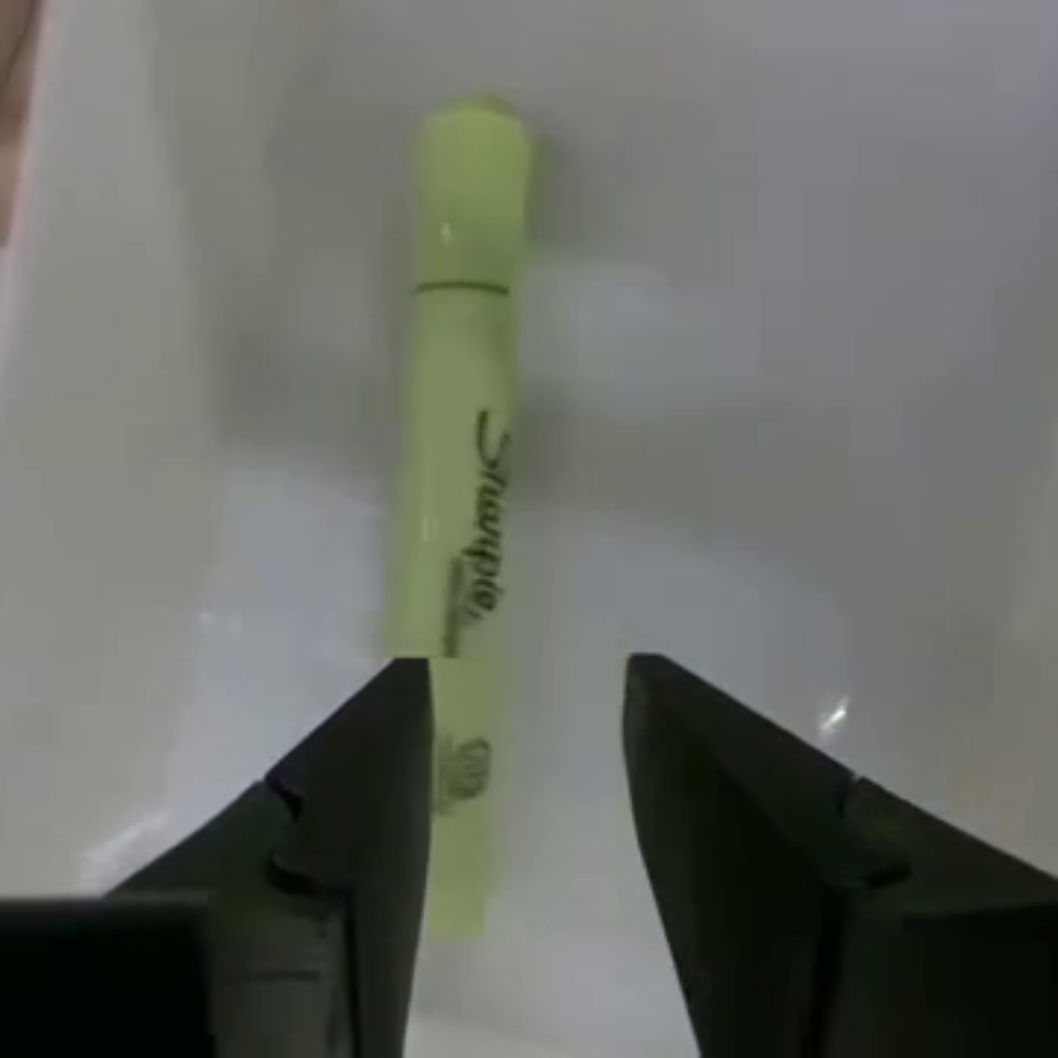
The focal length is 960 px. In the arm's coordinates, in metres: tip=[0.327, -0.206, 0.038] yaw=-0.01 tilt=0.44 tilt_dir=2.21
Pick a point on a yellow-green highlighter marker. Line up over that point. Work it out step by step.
Yellow-green highlighter marker: pixel (459, 498)
Where the gripper would land: (587, 647)
Error right in the image ≈ -0.015 m
Error up in the image ≈ 0.023 m
Image right, in the arm's axes = (cos(yaw), sin(yaw)) = (cos(-0.01), sin(-0.01)) = (1.000, -0.010)
Image up, in the arm's axes = (-sin(yaw), cos(yaw)) = (0.010, 1.000)
Move = error right × image right + error up × image up = -0.015 × (1.000, -0.010) + 0.023 × (0.010, 1.000) = (-0.015, 0.023) m
Target = tip + move = (0.327, -0.206) + (-0.015, 0.023) = (0.312, -0.183) m
Length of the move = √((-0.015)² + 0.023²) = 0.027 m
Already lined up (within 0.02 m)? 0.027 ≥ 0.02, so no
